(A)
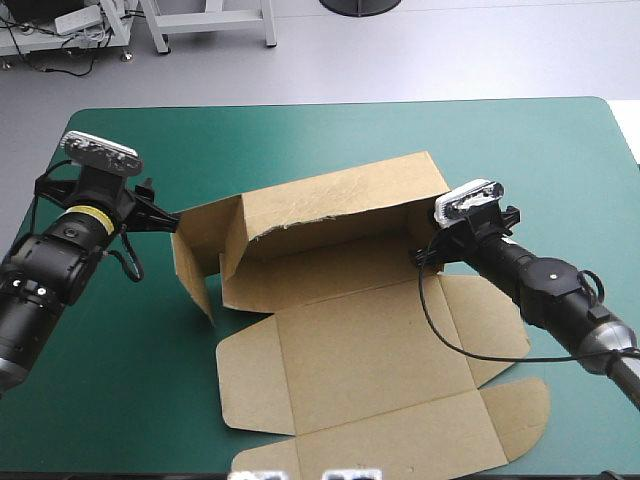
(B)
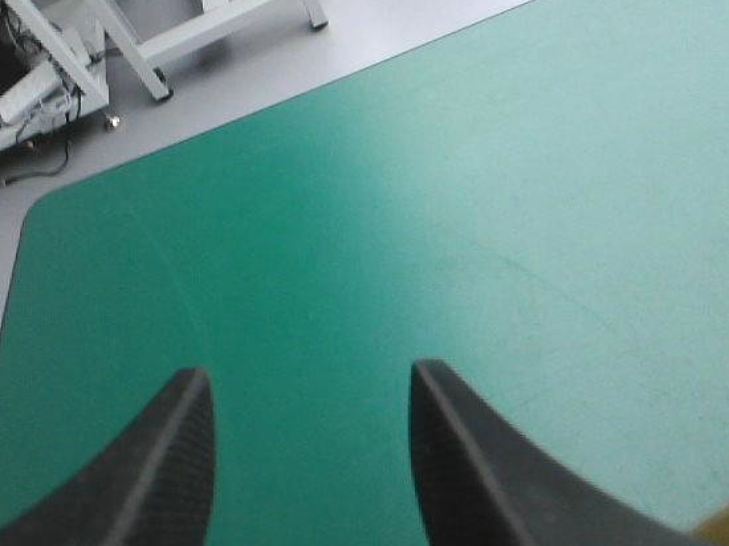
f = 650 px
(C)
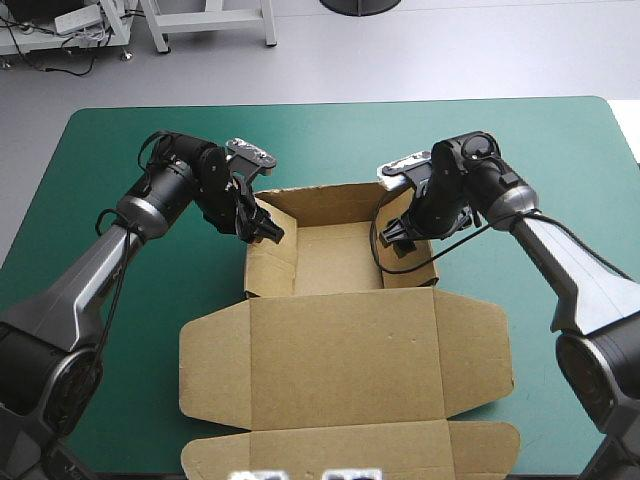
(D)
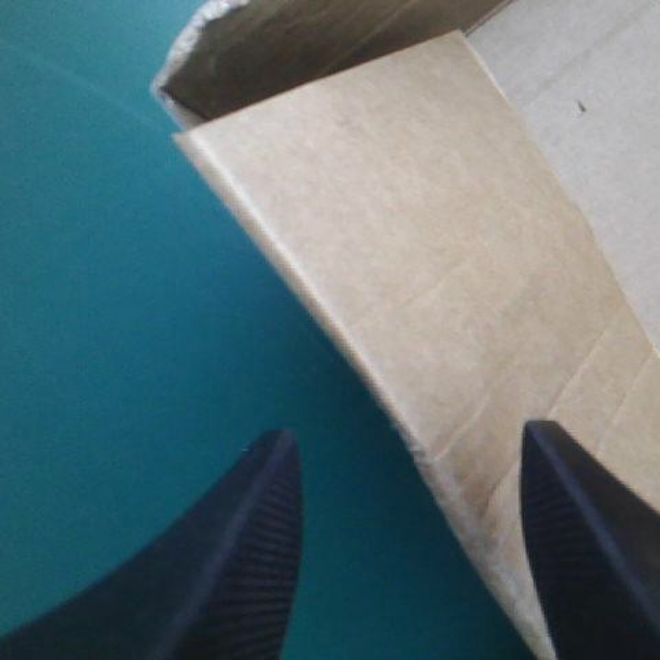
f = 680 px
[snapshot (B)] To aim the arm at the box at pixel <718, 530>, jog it 18.6 cm right and 15.5 cm down.
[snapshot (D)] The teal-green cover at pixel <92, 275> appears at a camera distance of 23.9 cm.
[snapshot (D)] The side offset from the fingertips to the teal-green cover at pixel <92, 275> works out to 10.8 cm left.
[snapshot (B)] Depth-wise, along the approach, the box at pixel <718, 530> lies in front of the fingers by 12.8 cm.
